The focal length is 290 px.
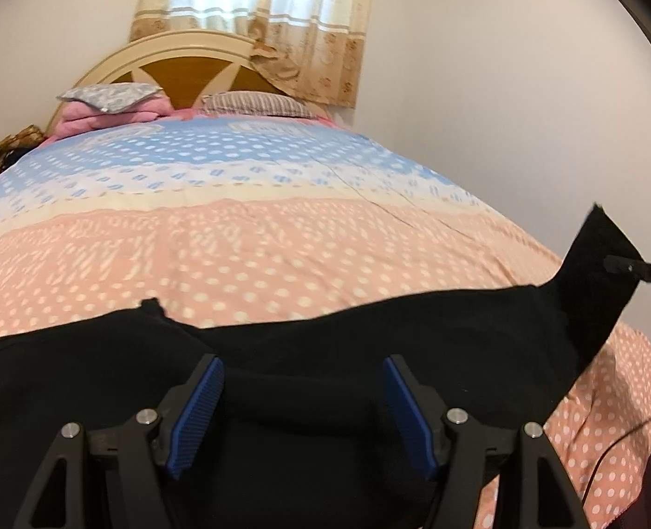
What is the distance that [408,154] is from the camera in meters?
1.947

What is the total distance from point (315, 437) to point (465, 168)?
1.799m

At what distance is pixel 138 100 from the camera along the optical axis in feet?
2.982

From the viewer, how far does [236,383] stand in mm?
118

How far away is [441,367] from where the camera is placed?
16.0 centimetres

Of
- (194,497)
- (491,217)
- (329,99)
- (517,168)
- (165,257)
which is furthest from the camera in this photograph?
(329,99)

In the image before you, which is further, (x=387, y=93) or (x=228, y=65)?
(x=387, y=93)

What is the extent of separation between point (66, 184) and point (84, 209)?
170mm

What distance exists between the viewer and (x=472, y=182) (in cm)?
150.9

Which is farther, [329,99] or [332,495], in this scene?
[329,99]

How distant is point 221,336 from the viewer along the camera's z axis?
0.168m

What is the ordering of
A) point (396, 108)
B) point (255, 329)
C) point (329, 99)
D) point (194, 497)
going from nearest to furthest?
point (194, 497) < point (255, 329) < point (329, 99) < point (396, 108)

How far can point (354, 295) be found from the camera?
228 millimetres

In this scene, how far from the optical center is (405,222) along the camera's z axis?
0.413 metres

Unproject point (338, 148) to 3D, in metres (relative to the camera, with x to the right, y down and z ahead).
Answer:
(0.046, -0.360, 0.833)

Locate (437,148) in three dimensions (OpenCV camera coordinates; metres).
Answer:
(0.754, -0.778, 1.697)

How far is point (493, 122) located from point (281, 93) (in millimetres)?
1270

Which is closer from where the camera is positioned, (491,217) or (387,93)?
(491,217)

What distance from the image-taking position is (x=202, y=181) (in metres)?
0.429

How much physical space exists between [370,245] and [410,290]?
0.251 feet

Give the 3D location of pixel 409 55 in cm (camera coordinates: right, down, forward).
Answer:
(66.3, -158.5, 165.8)

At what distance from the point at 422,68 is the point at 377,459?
7.279 feet

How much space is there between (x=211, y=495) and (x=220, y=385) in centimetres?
4.9
